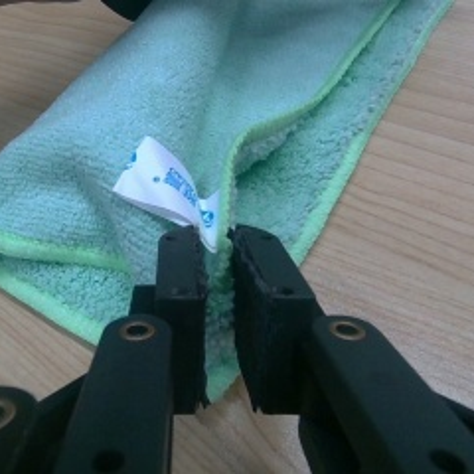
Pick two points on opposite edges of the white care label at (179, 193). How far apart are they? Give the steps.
Actual size ≈ 2.8 cm
Opposite edges: (129, 163), (216, 215)
Size in pixels = √((216 − 129)² + (215 − 163)²) = 101 px
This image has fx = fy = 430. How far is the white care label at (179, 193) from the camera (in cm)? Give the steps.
Depth = focal length × actual size / size in pixels = 430 × 2.8 / 101 = 11.9 cm
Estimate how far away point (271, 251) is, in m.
0.088
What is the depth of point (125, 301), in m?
0.119
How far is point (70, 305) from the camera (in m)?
0.133
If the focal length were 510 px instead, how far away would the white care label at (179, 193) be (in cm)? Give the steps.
Depth = focal length × actual size / size in pixels = 510 × 2.8 / 101 = 14.1 cm
